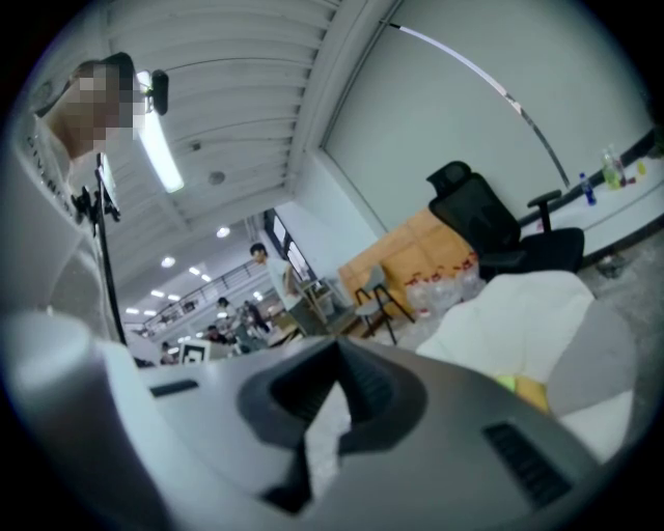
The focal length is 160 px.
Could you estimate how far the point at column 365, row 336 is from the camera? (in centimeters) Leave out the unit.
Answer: 181.9
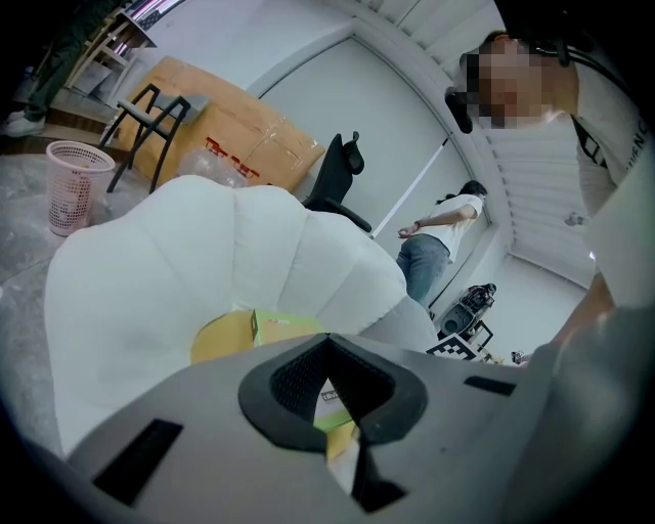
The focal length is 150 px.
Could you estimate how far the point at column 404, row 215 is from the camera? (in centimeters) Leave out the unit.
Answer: 149.4
